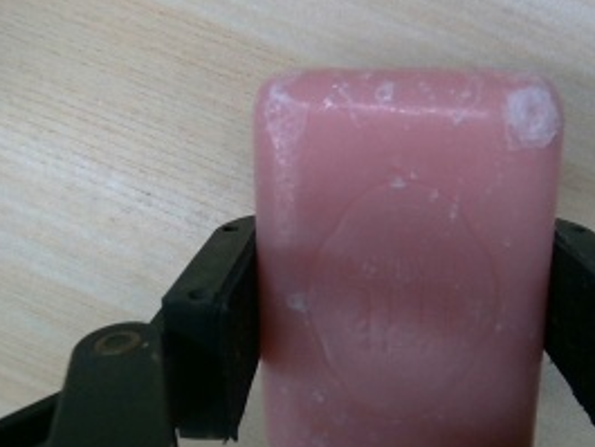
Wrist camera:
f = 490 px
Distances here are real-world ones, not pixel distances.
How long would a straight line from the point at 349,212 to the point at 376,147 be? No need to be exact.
1 centimeter
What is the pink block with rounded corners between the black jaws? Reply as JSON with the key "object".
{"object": "bar of soap"}
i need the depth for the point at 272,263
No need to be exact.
8 centimeters
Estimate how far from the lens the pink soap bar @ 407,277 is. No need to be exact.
8 centimeters
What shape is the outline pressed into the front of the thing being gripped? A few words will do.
A faint oval outline
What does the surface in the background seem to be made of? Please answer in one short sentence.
It seems to be made of light wood or a wood-look laminate.
